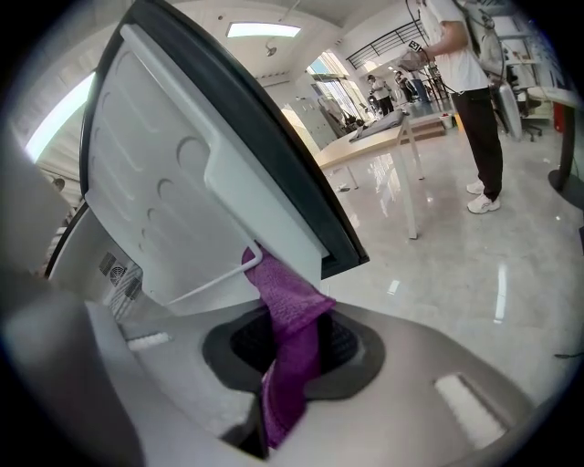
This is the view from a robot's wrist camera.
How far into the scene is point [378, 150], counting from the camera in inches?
Point [378, 150] is at a depth of 23.9 inches.
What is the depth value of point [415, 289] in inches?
Measured from the camera, point [415, 289] is 27.4 inches away.
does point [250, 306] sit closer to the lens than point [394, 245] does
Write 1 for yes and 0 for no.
1
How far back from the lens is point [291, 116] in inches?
From where the picture was taken, point [291, 116] is about 93.4 inches away.
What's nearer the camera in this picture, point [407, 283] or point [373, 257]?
Point [407, 283] and point [373, 257] differ in depth, and the closer of them is point [407, 283].
